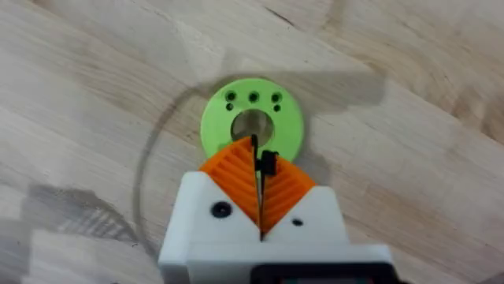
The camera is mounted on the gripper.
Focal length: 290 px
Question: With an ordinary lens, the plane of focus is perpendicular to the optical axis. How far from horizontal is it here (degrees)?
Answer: 9°

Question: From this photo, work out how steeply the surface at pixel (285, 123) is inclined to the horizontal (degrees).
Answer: 0°

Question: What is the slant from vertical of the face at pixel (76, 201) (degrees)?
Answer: 90°

